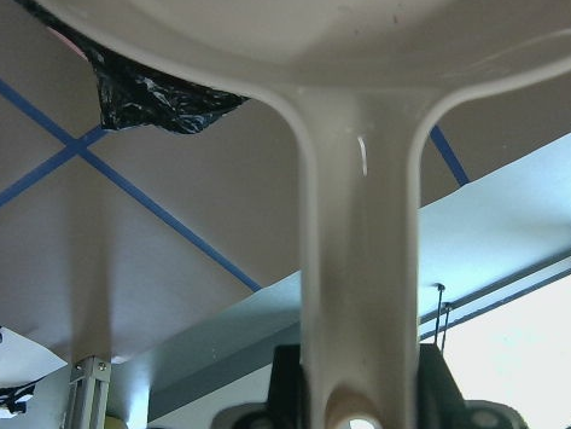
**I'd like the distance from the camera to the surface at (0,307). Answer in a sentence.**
The surface at (0,307) is at a depth of 0.575 metres.

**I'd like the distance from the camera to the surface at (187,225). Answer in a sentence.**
The surface at (187,225) is at a depth of 0.518 metres.

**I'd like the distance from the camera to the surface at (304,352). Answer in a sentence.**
The surface at (304,352) is at a depth of 0.149 metres.

